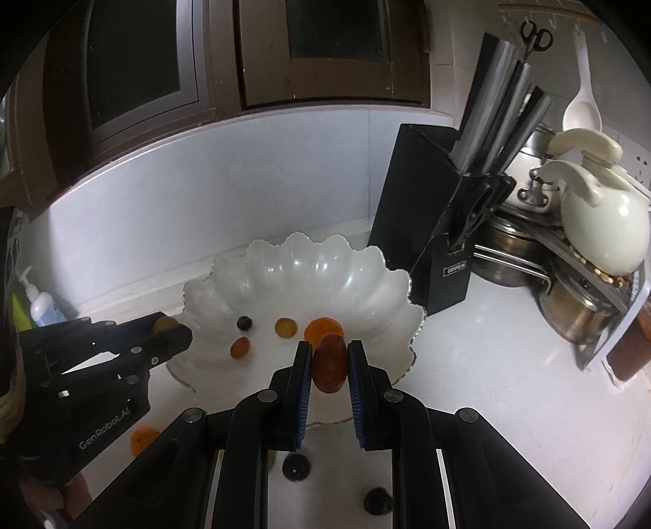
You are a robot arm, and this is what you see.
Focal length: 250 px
Input: distance the small reddish fruit at (240, 347) and the black knife block at (431, 216)
a) 50.8 centimeters
b) 26.0 centimeters
c) 13.3 centimeters
d) 6.8 centimeters
Output: b
Input: Distance to the white scalloped bowl at (309, 269) exceeds distance to the blueberry at (244, 322) by how much?
a) 2.6 centimeters
b) 5.8 centimeters
Output: b
Input: So how far is the blueberry at (244, 322) from the spot at (154, 195)?
a) 21.8 centimeters
b) 10.0 centimeters
c) 14.8 centimeters
d) 6.8 centimeters
Output: a
Input: What is the distance between the camera and the reddish-orange oval fruit at (332, 362)?
a) 10.3 centimeters
b) 22.3 centimeters
Output: a
Input: How far does the small yellow-brown fruit at (285, 326) sit from the orange fruit at (322, 326)?
a) 5.0 centimeters
b) 9.6 centimeters
Output: a
Input: Tell me the distance from the viewpoint to the small yellow-brown fruit at (285, 326).
a) 48.9 centimeters
b) 17.4 centimeters
c) 29.1 centimeters
Output: c
Input: Determine whether the orange fruit at (322, 326) is located at a distance greater than 70 centimeters from the camera.
a) Yes
b) No
Output: b
Input: i need the depth for the small reddish fruit at (240, 347)
a) 9.2 centimeters
b) 27.6 centimeters
c) 15.9 centimeters
Output: b
